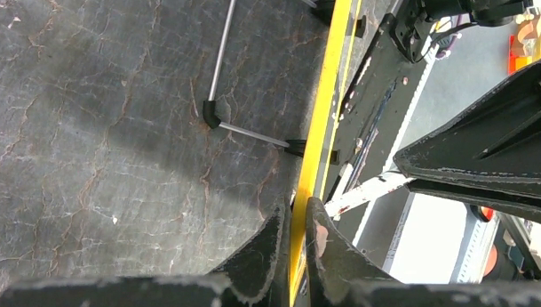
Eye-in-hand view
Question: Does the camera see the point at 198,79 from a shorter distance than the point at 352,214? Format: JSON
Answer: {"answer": true}

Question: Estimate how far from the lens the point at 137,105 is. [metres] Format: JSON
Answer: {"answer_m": 0.312}

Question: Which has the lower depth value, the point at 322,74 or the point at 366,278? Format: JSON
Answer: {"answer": "point at 366,278"}

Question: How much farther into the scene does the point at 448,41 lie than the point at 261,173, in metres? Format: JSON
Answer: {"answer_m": 0.207}

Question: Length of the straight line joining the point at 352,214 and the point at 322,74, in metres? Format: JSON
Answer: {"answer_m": 0.363}

